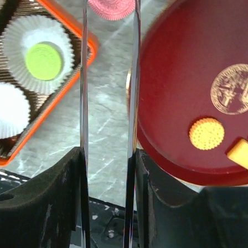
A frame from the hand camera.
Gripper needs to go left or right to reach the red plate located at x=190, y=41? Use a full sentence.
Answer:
In the photo, the red plate located at x=190, y=41 is found to the right of the gripper.
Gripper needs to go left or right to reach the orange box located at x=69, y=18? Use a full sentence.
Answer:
In the photo, the orange box located at x=69, y=18 is found to the left of the gripper.
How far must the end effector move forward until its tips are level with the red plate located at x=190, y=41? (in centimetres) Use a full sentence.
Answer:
Along where the gripper points, the separation between its tips and the red plate located at x=190, y=41 is 18.8cm.
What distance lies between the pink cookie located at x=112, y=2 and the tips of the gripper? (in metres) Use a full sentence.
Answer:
The straight-line distance between the gripper tips and the pink cookie located at x=112, y=2 is 0.137m.
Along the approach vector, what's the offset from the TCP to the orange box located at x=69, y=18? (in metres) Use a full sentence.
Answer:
The axial distance from the jaws to the orange box located at x=69, y=18 is 0.166m.
